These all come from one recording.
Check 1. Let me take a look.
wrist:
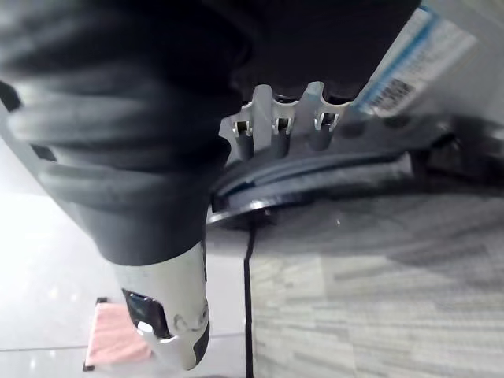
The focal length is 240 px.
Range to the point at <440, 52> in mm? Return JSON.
{"estimate_mm": 139}

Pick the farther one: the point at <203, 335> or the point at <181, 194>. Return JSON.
{"estimate": "point at <203, 335>"}

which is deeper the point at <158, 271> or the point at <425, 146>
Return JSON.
{"estimate": "point at <425, 146>"}

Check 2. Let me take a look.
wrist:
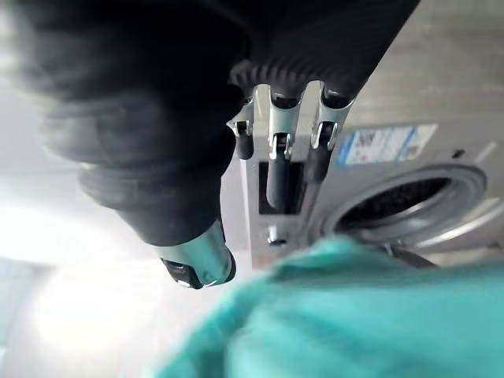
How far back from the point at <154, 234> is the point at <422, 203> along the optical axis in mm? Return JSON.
{"estimate_mm": 437}

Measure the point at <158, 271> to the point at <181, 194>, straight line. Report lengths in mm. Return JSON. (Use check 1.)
{"estimate_mm": 33}

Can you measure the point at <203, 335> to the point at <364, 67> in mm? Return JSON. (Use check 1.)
{"estimate_mm": 135}

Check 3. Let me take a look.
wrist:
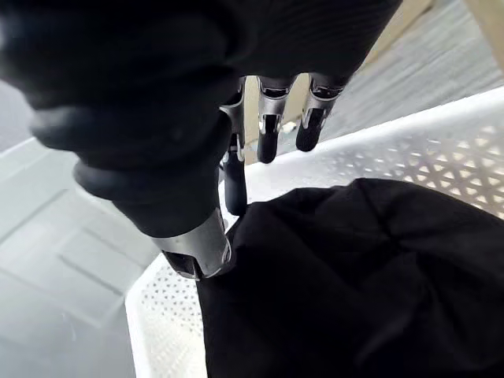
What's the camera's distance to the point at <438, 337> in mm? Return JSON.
{"estimate_mm": 121}

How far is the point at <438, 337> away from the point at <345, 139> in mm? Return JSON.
{"estimate_mm": 155}

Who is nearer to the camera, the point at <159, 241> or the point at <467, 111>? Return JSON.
{"estimate": "point at <159, 241>"}

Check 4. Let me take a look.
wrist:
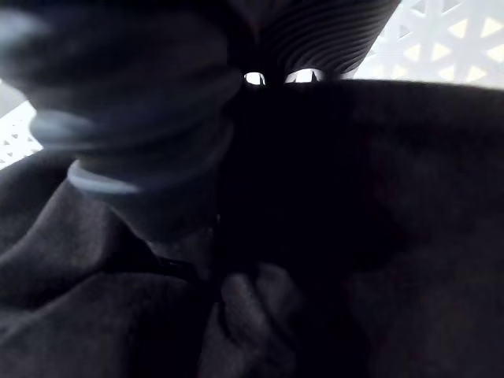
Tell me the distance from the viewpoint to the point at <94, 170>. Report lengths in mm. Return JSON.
{"estimate_mm": 68}

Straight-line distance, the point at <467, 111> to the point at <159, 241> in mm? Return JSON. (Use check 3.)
{"estimate_mm": 217}

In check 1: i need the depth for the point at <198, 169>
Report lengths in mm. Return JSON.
{"estimate_mm": 63}

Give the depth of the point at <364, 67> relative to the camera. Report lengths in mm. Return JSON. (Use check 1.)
{"estimate_mm": 74}

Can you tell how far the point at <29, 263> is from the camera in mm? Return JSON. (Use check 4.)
{"estimate_mm": 65}

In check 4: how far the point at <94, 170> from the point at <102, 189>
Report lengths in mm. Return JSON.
{"estimate_mm": 6}

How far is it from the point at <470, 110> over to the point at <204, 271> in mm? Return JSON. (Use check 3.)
{"estimate_mm": 208}

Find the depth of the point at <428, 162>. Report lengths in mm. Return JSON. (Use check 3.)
{"estimate_mm": 193}

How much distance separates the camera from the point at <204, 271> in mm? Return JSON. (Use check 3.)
{"estimate_mm": 83}

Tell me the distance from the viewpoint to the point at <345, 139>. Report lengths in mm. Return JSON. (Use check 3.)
{"estimate_mm": 213}

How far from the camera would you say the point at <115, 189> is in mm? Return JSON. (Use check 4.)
{"estimate_mm": 76}

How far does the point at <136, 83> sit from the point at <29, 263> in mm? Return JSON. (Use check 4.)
{"estimate_mm": 59}

